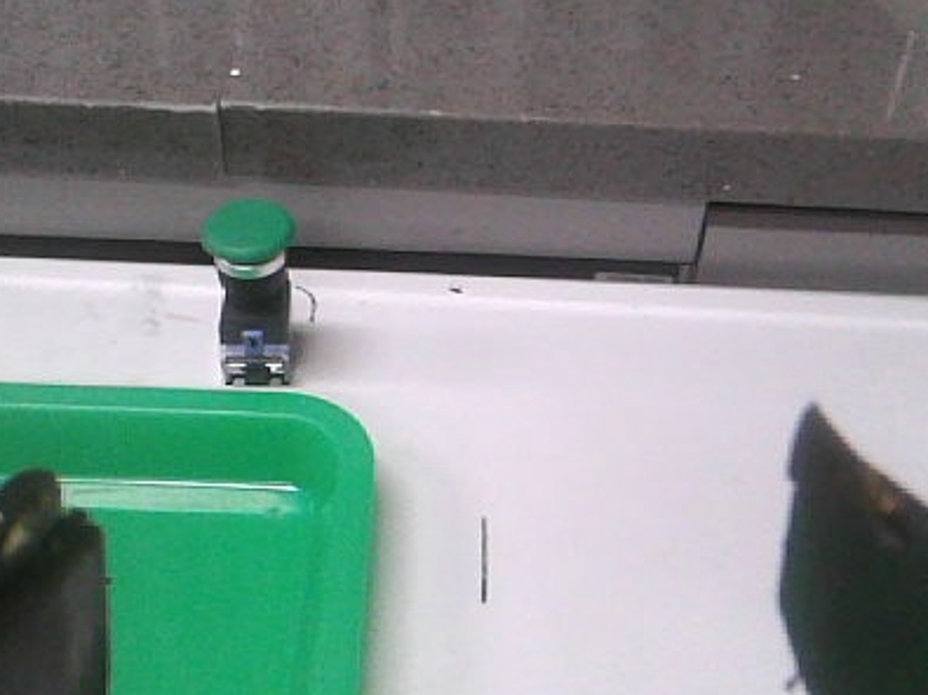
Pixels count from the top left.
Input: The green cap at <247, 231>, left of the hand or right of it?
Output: left
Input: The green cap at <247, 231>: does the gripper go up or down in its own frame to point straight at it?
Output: down
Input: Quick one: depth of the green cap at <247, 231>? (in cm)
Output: 47.7
